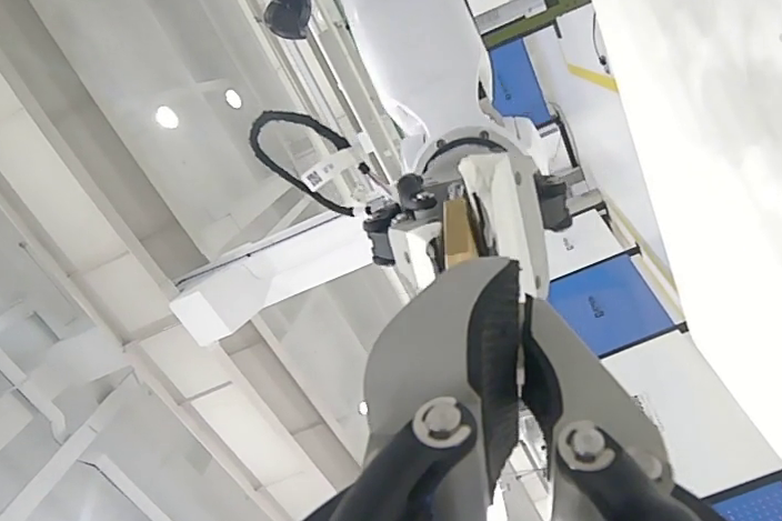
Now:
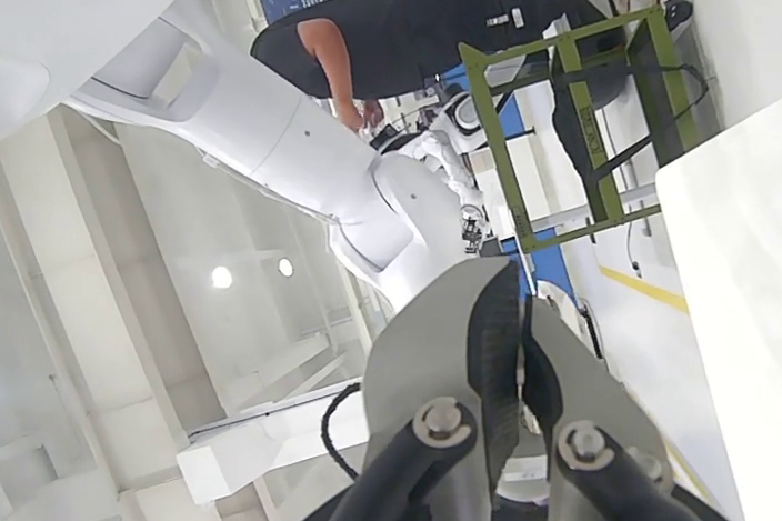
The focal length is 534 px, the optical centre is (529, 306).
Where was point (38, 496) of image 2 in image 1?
[46, 359]
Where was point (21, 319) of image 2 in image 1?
out of view
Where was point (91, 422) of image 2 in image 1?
[76, 284]
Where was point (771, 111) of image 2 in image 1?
out of view
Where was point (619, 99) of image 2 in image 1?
out of view
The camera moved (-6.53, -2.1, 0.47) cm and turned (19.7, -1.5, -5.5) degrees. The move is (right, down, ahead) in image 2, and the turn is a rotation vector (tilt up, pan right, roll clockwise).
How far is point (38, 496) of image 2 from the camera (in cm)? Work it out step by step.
In image 1: (46, 359)
Lens distortion: too large to triangulate
Depth: about 274.3 cm
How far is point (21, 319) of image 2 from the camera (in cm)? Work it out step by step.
In image 1: out of view, so can't triangulate
Depth: about 294.7 cm
